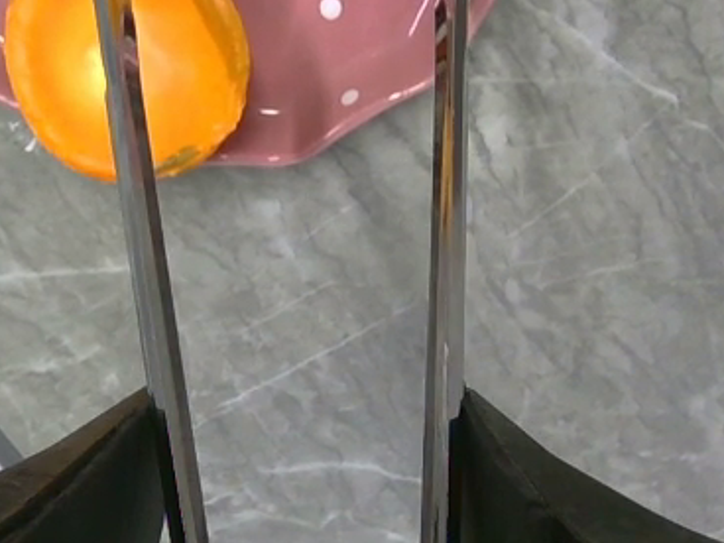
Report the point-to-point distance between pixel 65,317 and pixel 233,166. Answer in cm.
9.0
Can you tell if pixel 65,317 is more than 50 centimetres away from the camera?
no
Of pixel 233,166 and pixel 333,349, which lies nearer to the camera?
pixel 233,166
